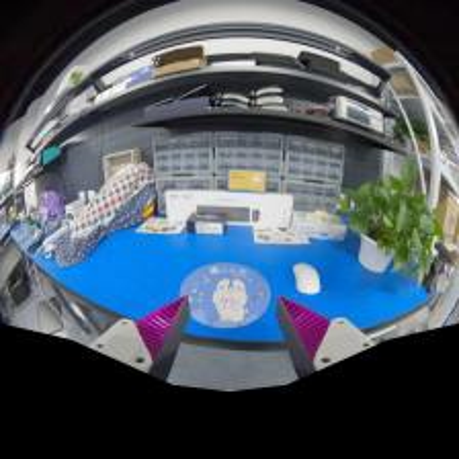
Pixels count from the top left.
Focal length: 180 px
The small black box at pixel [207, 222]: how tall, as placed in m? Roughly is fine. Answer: 0.05
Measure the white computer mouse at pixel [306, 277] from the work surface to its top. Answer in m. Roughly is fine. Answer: 0.03
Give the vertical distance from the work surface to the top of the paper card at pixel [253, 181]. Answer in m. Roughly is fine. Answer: 0.22
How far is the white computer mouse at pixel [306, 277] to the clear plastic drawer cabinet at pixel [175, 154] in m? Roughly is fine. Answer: 0.70
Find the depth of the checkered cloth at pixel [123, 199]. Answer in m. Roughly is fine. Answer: 0.69
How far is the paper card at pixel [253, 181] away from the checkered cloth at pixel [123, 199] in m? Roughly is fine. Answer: 0.56
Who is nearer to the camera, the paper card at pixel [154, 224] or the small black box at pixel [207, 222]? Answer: small black box
